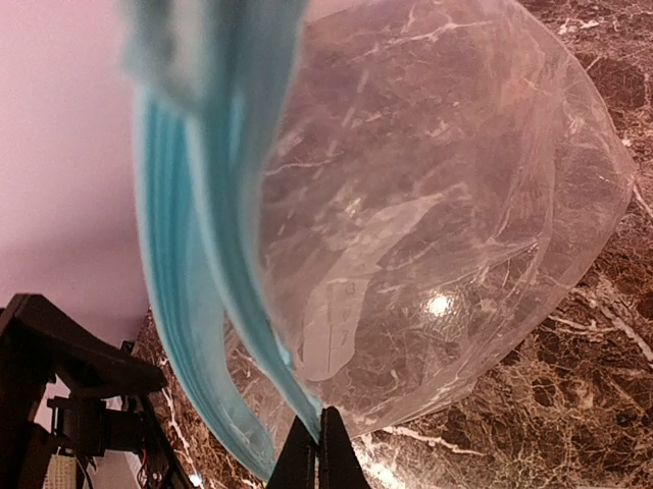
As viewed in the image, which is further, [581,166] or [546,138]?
[546,138]

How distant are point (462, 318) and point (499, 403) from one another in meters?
0.064

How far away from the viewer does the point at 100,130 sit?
46.8cm

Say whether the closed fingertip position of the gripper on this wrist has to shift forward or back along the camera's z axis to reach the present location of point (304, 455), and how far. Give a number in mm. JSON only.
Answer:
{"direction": "back", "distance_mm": 26}

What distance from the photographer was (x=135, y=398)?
0.472 meters

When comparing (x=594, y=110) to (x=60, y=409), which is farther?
(x=60, y=409)

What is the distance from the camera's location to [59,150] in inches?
17.01

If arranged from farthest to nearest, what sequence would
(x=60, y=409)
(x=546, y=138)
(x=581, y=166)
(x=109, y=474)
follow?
(x=109, y=474)
(x=60, y=409)
(x=546, y=138)
(x=581, y=166)

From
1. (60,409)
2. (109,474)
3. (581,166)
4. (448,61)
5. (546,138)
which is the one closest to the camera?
(581,166)

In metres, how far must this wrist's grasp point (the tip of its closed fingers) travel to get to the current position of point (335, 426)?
0.016

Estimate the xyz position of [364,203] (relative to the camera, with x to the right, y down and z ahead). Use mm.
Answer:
(42, -37, 306)

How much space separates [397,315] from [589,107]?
227 millimetres

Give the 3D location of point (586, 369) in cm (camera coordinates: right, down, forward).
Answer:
(15.9, 7.3, 15.5)

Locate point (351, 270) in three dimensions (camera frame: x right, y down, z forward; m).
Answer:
(0.029, 0.021, 0.292)

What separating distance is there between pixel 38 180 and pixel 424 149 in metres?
0.547

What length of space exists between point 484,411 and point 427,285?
0.099 meters

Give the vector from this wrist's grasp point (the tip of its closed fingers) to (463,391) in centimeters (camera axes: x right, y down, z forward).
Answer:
(9.6, 4.5, 10.9)

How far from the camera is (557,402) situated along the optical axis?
160 millimetres

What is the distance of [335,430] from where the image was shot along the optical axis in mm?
78

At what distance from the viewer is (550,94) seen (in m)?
0.224

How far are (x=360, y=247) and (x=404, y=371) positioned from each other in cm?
11.0

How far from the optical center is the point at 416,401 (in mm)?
220

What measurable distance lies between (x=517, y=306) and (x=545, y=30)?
0.873 feet

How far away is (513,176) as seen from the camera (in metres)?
0.229

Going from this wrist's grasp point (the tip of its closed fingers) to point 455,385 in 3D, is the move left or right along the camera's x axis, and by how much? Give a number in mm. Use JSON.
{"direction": "right", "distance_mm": 92}

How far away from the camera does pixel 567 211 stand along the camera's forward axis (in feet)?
0.641

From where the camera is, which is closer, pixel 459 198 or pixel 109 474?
pixel 459 198
